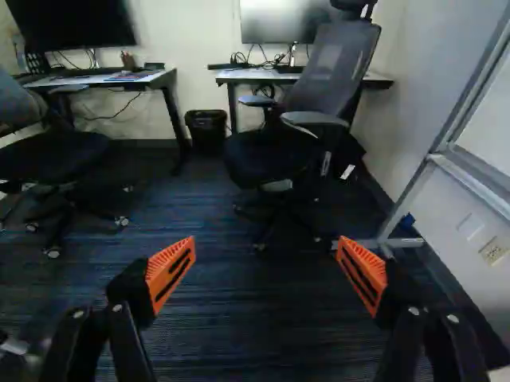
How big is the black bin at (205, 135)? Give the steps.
Physical size: about 42.8 cm
Opposite edges: (205, 110), (205, 154)
Size in pixels = 154 - 110 = 44 px
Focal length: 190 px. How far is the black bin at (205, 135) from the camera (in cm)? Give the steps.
Distance from the camera = focal length * physical size / size in pixels = 190 * 42.8 / 44 = 184.8 cm
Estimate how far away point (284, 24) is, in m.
1.396
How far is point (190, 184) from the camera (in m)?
1.622
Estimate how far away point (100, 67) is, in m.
1.593
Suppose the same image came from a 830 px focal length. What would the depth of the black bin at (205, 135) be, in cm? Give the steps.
Distance from the camera = focal length * physical size / size in pixels = 830 * 42.8 / 44 = 807.4 cm
